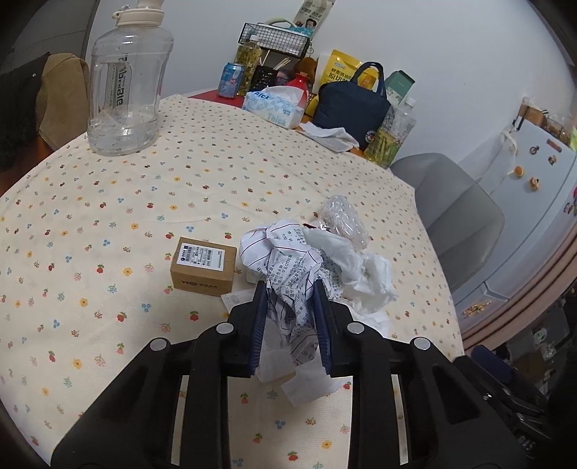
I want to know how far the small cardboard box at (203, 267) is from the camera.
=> around 14.5 cm
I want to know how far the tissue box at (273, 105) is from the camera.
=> around 46.8 cm
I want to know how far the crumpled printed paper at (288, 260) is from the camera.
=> around 12.3 cm
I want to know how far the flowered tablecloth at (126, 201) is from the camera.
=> around 18.5 cm
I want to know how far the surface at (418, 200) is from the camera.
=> around 68.2 cm
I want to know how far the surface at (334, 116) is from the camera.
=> around 58.8 cm
